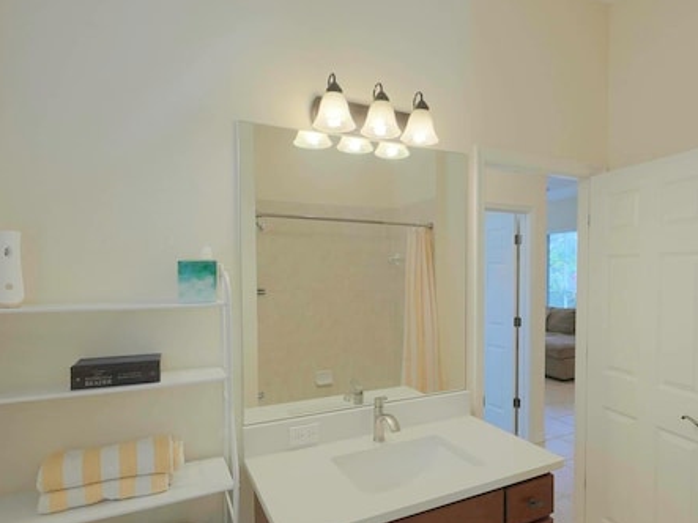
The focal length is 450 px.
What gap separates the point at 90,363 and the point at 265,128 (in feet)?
3.01

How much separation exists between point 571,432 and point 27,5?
4572 millimetres

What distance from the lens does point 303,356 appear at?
1697 mm

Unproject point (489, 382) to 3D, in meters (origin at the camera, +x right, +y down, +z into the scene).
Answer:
(1.32, 1.13, 3.97)

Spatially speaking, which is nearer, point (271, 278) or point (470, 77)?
point (271, 278)

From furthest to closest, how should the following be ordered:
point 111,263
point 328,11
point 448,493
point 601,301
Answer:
1. point 601,301
2. point 328,11
3. point 111,263
4. point 448,493

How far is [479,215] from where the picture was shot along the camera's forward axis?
200cm

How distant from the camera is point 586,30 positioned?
7.53 feet

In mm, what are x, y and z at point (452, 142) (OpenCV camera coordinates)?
(468, -519, 1961)

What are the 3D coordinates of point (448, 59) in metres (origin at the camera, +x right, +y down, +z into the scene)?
(0.44, -0.87, 1.95)

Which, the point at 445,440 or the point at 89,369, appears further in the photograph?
the point at 445,440

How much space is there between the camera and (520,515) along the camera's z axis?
4.40 feet

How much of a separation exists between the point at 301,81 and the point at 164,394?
1184 millimetres

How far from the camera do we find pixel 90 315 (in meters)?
1.42

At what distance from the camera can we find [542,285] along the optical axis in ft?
12.1

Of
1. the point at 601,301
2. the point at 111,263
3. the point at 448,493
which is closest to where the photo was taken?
the point at 448,493

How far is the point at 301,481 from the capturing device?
4.49 ft

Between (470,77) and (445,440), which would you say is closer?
(445,440)

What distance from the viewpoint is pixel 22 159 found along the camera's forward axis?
4.58 ft

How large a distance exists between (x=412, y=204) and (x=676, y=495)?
171 cm

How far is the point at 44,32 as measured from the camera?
1424 millimetres

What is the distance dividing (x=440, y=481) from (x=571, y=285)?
697 centimetres

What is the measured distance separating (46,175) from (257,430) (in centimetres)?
101
